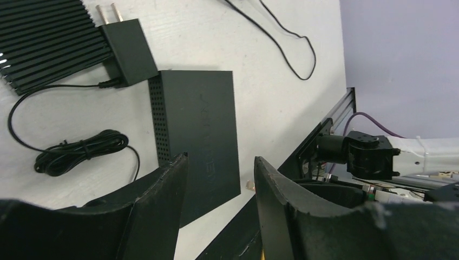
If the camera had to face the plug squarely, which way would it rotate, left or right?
left
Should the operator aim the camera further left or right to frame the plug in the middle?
left
